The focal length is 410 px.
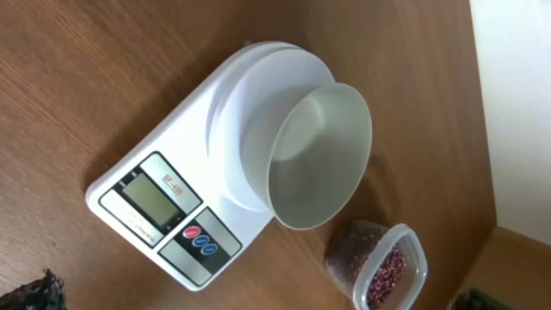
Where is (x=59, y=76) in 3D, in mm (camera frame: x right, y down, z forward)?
(-138, -50, 258)

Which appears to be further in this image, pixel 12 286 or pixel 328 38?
pixel 328 38

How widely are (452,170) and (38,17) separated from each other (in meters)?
0.67

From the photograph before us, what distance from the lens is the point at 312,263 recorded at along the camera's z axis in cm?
51.6

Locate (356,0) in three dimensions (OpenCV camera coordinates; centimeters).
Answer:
(8.2, -15.8, 42.6)

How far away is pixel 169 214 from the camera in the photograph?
1.065 ft

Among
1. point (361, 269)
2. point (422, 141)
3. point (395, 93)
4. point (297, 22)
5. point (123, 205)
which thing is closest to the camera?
point (123, 205)

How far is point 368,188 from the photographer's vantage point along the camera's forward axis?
0.55 meters

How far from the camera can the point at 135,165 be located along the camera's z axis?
0.952 feet

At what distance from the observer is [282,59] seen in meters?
0.33

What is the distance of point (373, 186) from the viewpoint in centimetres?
55.9

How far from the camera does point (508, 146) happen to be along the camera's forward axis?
0.78m

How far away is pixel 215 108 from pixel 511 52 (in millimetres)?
506

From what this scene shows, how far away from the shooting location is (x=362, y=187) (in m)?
0.54

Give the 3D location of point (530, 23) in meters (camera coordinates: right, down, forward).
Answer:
(0.339, -0.175, 0.556)

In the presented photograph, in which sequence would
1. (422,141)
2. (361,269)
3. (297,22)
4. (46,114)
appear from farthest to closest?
(422,141) > (361,269) > (297,22) > (46,114)

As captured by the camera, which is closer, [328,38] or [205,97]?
[205,97]

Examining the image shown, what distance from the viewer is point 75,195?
11.32 inches

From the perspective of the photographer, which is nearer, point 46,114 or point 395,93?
point 46,114

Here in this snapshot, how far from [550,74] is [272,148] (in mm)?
517

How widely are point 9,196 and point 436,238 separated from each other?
0.70 m

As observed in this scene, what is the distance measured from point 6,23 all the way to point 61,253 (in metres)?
0.16

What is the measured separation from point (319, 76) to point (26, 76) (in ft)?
0.73
